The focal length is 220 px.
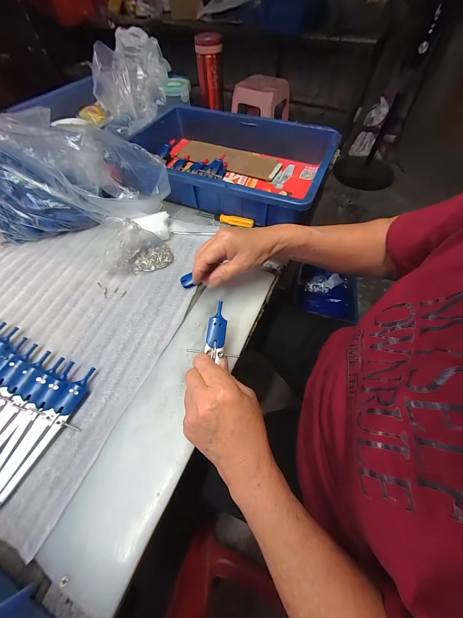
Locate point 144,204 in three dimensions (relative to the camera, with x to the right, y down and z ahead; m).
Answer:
(-0.160, -0.192, 0.395)

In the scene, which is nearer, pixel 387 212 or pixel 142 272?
pixel 142 272

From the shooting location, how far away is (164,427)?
240mm

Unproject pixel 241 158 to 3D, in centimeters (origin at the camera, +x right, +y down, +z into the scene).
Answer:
(2.6, -38.3, 54.9)

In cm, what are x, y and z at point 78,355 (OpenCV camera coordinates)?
(-21.0, 6.4, 29.6)

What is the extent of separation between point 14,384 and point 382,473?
0.40m

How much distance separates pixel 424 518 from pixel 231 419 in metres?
0.14

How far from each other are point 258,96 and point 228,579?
222.3 cm

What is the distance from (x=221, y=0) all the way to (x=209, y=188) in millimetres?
2102

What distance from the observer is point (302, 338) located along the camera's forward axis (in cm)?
43.8

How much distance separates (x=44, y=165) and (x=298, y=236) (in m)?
0.41

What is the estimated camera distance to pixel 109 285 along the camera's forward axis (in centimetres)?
35.7

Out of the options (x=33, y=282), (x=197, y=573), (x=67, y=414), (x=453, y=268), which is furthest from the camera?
(x=197, y=573)

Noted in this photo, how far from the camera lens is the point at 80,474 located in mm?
224

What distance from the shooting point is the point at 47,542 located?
0.645ft

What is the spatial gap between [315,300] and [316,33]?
80.57 inches

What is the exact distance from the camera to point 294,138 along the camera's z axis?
51.1 cm

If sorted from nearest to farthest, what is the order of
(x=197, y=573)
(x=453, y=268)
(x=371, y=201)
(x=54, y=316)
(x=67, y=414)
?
(x=453, y=268), (x=67, y=414), (x=54, y=316), (x=197, y=573), (x=371, y=201)

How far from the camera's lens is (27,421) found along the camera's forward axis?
0.24m

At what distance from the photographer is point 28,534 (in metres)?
0.20

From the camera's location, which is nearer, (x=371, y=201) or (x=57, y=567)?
(x=57, y=567)

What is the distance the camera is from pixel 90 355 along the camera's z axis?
29.6 centimetres

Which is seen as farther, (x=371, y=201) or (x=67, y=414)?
(x=371, y=201)
